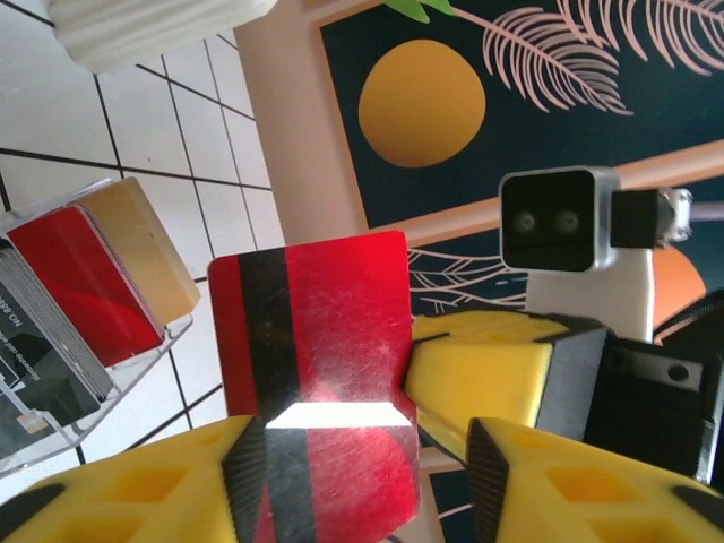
From the viewpoint of someone looking back toward the camera, is the red card @ [329, 341] right of the dark-grey card @ [34, 362]?
A. no B. yes

A

With a depth crop keeping only points farther than some threshold, which of the dark-grey card @ [34, 362] or the red card @ [329, 341] could be kept while the other is removed?
A. the dark-grey card B. the red card

A

If this photo were rotated 90 degrees counterclockwise, would the dark-grey card @ [34, 362] be below or above the red card @ [329, 341]?
A. below B. above

A

Suppose one were moved onto the camera's line of sight to the other, both keeping their distances. Which of the red card @ [329, 341] or the dark-grey card @ [34, 362] would do the blocking?
A. the dark-grey card B. the red card

B

